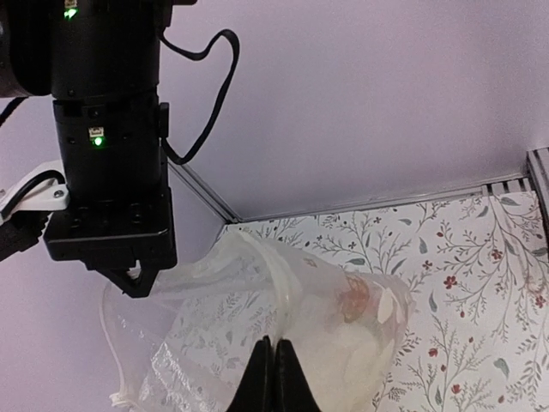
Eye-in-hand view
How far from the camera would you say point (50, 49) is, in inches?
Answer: 3.8 in.
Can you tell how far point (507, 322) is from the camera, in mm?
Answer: 248 mm.
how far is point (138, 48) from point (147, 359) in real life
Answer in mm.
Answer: 663 mm.
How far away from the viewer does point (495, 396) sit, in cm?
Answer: 20.3 cm.
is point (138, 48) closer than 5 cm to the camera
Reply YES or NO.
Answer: NO.
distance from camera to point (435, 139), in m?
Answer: 0.425 m.
